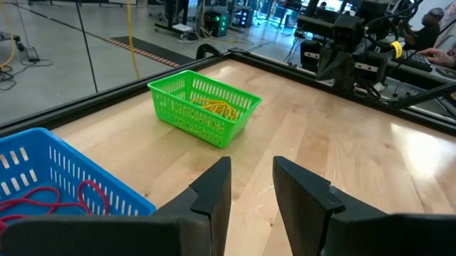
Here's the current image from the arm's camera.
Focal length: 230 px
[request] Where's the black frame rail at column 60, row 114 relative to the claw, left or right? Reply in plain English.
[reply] Left, I think.
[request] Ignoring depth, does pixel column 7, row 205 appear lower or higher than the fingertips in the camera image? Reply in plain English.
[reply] In the camera image, pixel column 7, row 205 appears lower than the fingertips.
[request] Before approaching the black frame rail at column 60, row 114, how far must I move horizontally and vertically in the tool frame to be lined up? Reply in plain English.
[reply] It's 0.238m to the left and 0.030m down.
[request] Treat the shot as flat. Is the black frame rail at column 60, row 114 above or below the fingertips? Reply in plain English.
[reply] In the shot, the black frame rail at column 60, row 114 is above the fingertips.
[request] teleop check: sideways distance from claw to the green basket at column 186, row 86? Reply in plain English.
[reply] About 0.092m to the left.
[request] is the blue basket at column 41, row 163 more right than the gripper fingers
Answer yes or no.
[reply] no
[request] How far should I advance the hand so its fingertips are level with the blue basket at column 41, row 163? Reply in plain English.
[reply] Something like 0.099m.
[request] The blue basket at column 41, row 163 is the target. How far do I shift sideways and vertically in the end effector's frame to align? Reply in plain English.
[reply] The gripper should go 0.192m to the left and 0.050m down.
